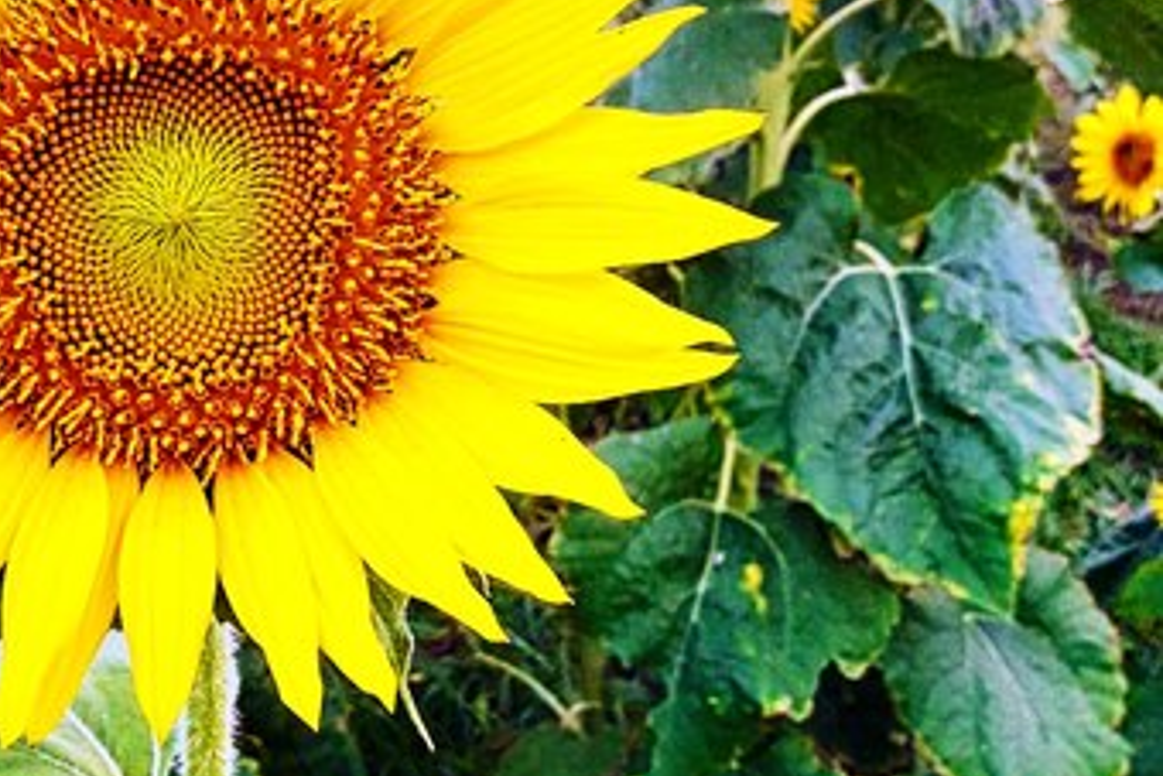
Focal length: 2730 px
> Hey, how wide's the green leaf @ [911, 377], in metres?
0.112 m, roughly.
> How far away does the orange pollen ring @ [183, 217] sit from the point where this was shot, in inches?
The camera is 18.6 in from the orange pollen ring @ [183, 217].
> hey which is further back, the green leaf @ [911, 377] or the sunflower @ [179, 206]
The green leaf sits farther back.
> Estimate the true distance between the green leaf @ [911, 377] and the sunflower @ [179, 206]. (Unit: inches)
Best guess: 12.3 in.
